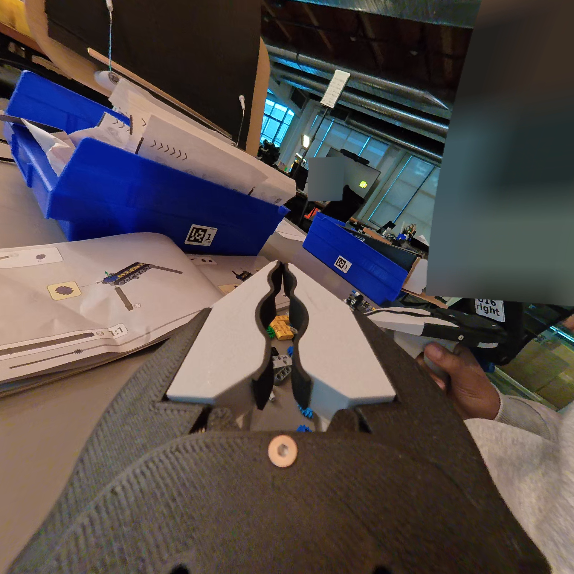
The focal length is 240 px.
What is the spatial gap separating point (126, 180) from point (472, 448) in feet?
0.927

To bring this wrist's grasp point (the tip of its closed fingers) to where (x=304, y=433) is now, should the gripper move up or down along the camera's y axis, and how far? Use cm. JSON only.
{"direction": "down", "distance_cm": 4.7}

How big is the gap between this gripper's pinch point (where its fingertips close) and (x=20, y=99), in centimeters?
38.3

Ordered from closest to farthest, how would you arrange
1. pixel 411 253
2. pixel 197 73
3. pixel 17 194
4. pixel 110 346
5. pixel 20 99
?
pixel 110 346 < pixel 17 194 < pixel 20 99 < pixel 197 73 < pixel 411 253

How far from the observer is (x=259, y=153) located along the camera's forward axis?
8.234ft

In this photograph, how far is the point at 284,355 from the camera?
9.71 inches

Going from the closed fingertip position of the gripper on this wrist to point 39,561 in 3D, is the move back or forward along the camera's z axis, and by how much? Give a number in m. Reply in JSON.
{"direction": "back", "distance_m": 0.113}

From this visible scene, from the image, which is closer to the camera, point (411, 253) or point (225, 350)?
point (225, 350)

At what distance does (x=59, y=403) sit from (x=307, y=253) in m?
0.571

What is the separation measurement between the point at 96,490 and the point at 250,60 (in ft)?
2.031

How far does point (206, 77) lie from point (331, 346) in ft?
1.671

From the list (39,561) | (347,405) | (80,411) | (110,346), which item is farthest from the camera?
(110,346)

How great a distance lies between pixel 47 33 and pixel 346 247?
22.22 inches

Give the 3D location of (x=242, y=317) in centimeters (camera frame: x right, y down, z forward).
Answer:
(-1.7, 1.1, 9.1)

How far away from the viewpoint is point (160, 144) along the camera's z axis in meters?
0.223

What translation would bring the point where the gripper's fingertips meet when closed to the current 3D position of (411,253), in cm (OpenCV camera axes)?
(30.1, -6.8, 42.9)

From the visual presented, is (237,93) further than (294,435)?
Yes

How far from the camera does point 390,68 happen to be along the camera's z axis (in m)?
4.364

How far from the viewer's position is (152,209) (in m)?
0.254

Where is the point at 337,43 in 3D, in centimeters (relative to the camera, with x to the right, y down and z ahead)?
(95.0, -456.7, 451.7)

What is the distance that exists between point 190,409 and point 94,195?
0.773 feet

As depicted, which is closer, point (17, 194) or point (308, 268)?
point (17, 194)

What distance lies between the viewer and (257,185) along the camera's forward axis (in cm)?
32.4

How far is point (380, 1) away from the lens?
2422 mm

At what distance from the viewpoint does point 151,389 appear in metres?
0.066

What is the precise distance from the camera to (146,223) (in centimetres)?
26.2

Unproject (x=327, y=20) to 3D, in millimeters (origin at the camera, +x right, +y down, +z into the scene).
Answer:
(689, -4503, 4064)
